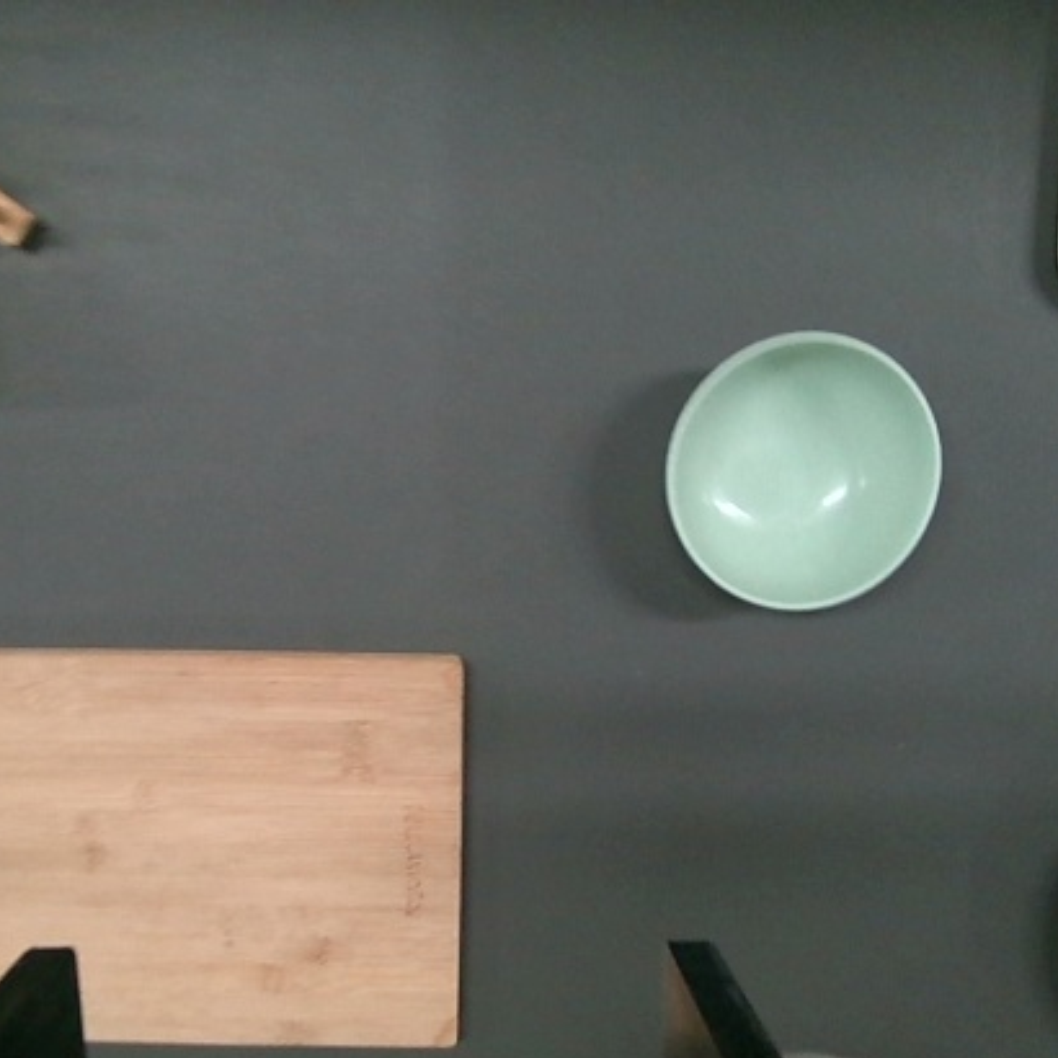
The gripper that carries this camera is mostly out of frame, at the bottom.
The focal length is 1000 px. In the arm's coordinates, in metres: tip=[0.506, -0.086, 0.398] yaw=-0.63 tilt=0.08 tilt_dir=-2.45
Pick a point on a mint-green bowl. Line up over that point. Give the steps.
Mint-green bowl: at (806, 445)
Where the gripper would land: (434, 622)
Error right in the picture ≈ 0.199 m
Error up in the picture ≈ 0.095 m
Picture right, in the arm's axes = (cos(yaw), sin(yaw)) = (cos(-0.63), sin(-0.63)) = (0.808, -0.589)
Picture up, in the arm's axes = (-sin(yaw), cos(yaw)) = (0.589, 0.808)
Move = error right * picture right + error up * picture up = 0.199 * (0.808, -0.589) + 0.095 * (0.589, 0.808) = (0.217, -0.040) m
New position = tip + move = (0.506, -0.086) + (0.217, -0.040) = (0.723, -0.126) m
Distance to move = sqrt(0.217^2 + (-0.040)^2) = 0.221 m
Lined up to begin with (within 0.02 m)? 0.221 >= 0.02, so no
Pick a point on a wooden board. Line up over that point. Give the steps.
Wooden board: at (220, 824)
Where the gripper would land: (434, 622)
Error right in the picture ≈ -0.124 m
Error up in the picture ≈ -0.113 m
Picture right, in the arm's axes = (cos(yaw), sin(yaw)) = (cos(-0.63), sin(-0.63)) = (0.808, -0.589)
Picture up, in the arm's axes = (-sin(yaw), cos(yaw)) = (0.589, 0.808)
Move = error right * picture right + error up * picture up = -0.124 * (0.808, -0.589) + (-0.113) * (0.589, 0.808) = (-0.167, -0.018) m
New position = tip + move = (0.506, -0.086) + (-0.167, -0.018) = (0.339, -0.104) m
Distance to move = sqrt((-0.167)^2 + (-0.018)^2) = 0.168 m
Lined up to begin with (within 0.02 m)? 0.168 >= 0.02, so no
